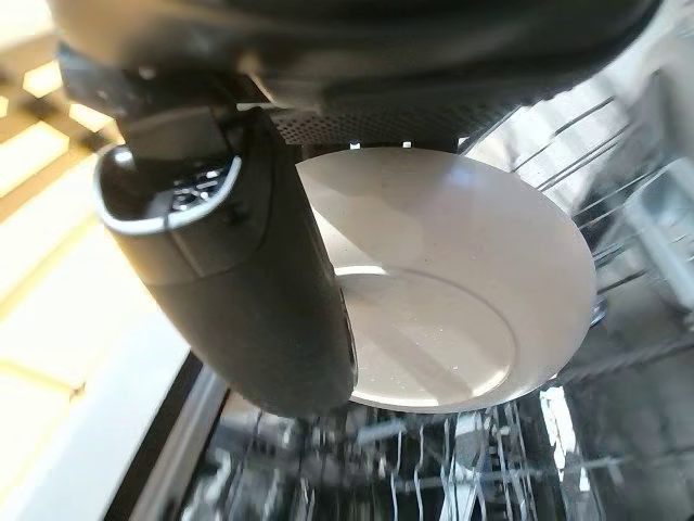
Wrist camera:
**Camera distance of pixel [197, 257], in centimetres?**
Close to 5.5 centimetres.

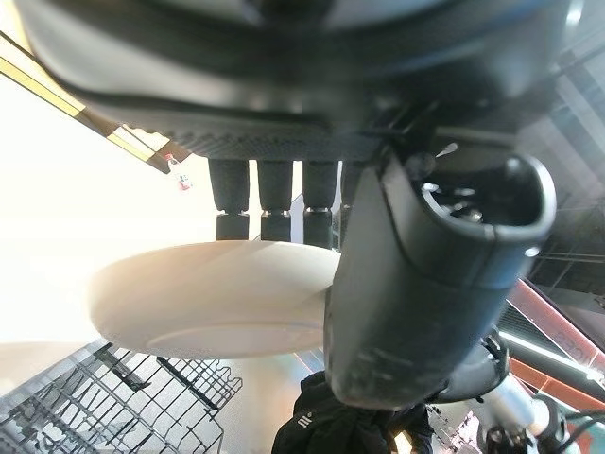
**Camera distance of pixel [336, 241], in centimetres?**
Close to 14.2 centimetres.

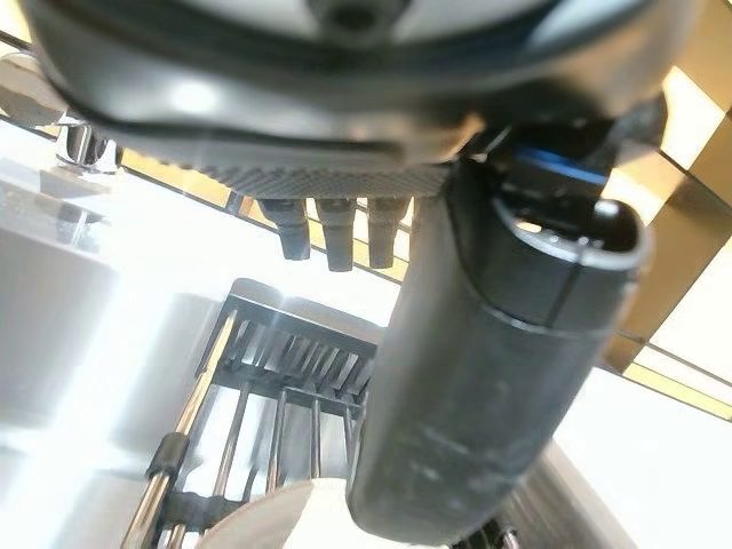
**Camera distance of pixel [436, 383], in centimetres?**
Close to 6.3 centimetres.

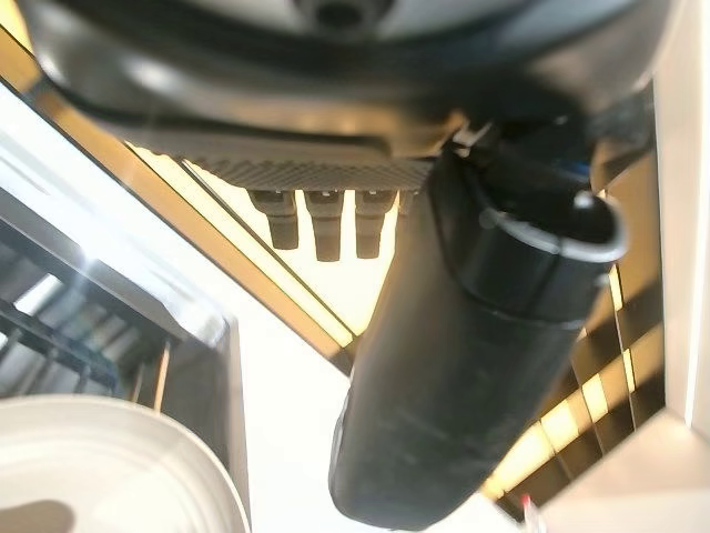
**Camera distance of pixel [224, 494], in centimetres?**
Close to 23.3 centimetres.

